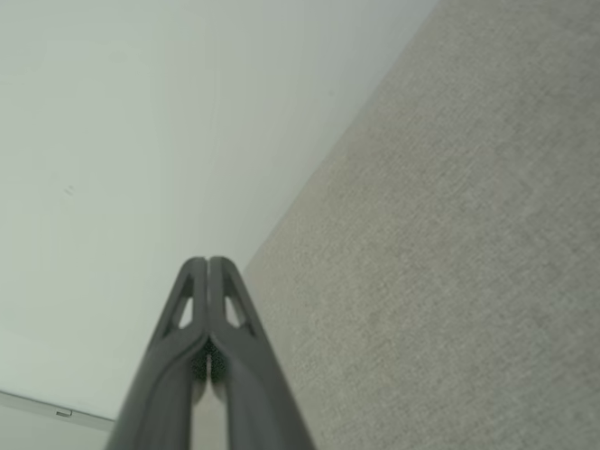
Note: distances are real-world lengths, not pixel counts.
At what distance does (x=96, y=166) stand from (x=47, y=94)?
4.81 inches

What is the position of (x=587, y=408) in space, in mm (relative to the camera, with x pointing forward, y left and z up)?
(167, -97, -63)

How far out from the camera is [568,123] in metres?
0.218

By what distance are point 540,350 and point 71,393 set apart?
1.029 metres

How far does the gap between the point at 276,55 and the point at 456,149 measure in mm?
372

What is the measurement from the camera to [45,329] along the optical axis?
0.801 metres

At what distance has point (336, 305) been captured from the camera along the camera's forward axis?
0.310 meters

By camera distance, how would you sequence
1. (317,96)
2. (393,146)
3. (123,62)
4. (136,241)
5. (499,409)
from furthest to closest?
(136,241) → (317,96) → (123,62) → (393,146) → (499,409)

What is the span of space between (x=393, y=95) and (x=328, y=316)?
183 millimetres

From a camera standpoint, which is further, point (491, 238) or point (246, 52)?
point (246, 52)

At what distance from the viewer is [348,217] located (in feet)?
1.132

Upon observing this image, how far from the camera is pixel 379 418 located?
23.5 centimetres

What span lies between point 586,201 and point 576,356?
61 mm

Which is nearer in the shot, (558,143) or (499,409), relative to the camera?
(499,409)

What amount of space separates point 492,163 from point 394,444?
147 mm

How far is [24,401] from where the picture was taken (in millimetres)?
925

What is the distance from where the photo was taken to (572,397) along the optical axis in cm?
17.2

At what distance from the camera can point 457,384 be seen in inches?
8.18

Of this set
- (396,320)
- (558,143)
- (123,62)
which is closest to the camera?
(558,143)

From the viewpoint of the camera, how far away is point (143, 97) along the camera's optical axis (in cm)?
58.2

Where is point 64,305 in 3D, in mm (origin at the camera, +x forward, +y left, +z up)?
(771, 449, -154)

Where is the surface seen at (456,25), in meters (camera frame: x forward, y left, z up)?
(0.330, -0.103, 0.135)

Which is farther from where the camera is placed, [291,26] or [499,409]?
[291,26]
